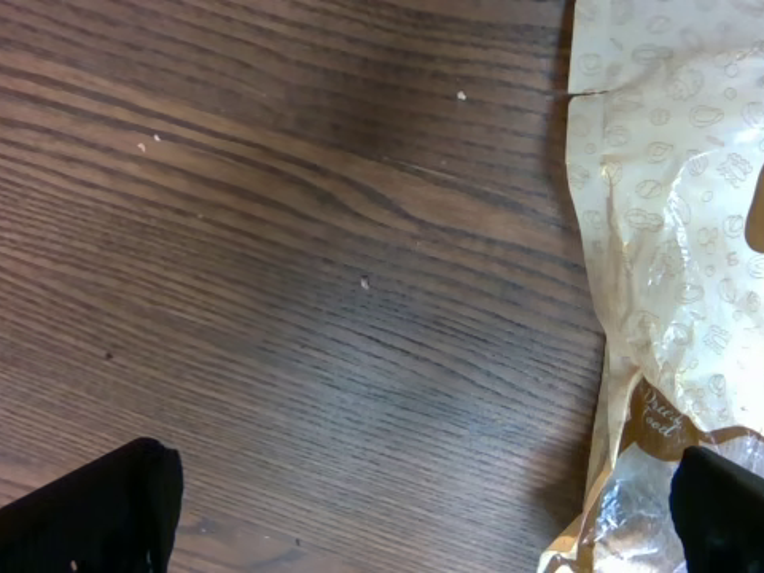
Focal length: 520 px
I'm trying to aim at the snack bag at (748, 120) — tell me the sideways and up/down shift. In cm, please. Use signs: + is left and down.
Answer:
(-7.3, -5.6)
How far does the camera sit from the snack bag? In cm, please.
Answer:
11.2
